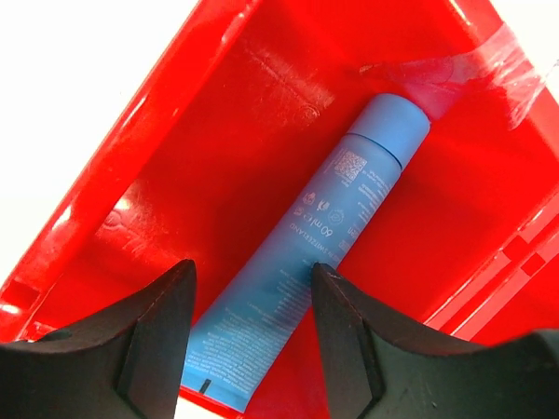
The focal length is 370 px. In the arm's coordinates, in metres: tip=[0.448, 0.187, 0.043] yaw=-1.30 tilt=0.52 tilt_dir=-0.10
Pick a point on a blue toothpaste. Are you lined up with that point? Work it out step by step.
Blue toothpaste: at (238, 337)
Going straight down, the gripper lands at: (251, 268)
Gap right in the image ≈ -0.007 m
Gap up in the image ≈ -0.027 m
Image right, in the arm's axes = (cos(yaw), sin(yaw)) = (cos(-1.30), sin(-1.30)) = (0.267, -0.964)
Image up, in the arm's axes = (-sin(yaw), cos(yaw)) = (0.964, 0.267)
Move = gap right × image right + gap up × image up = -0.007 × (0.267, -0.964) + (-0.027) × (0.964, 0.267) = (-0.028, 0.000) m
New position = tip + move = (0.448, 0.187) + (-0.028, 0.000) = (0.420, 0.187) m
Length of the move = √((-0.028)² + 0.000²) = 0.028 m
Lined up (within 0.02 m)? 0.028 ≥ 0.02, so no
